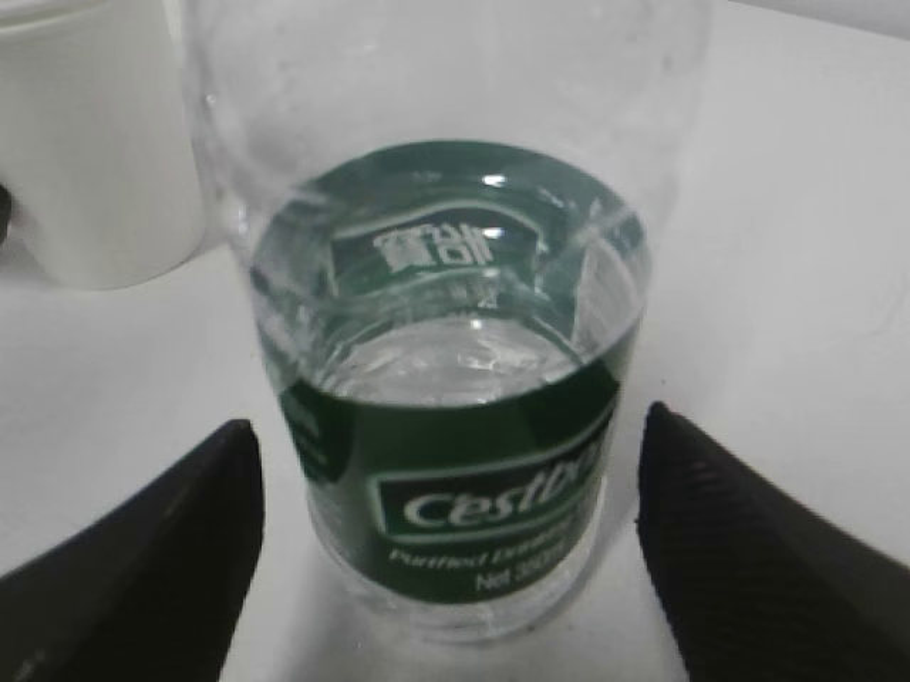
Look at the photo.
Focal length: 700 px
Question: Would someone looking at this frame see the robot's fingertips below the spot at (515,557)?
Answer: Nope.

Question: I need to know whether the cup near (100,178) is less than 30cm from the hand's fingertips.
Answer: Yep.

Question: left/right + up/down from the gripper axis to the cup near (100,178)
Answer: 9.3cm to the left and 2.8cm up.

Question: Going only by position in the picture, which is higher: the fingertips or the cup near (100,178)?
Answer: The cup near (100,178).

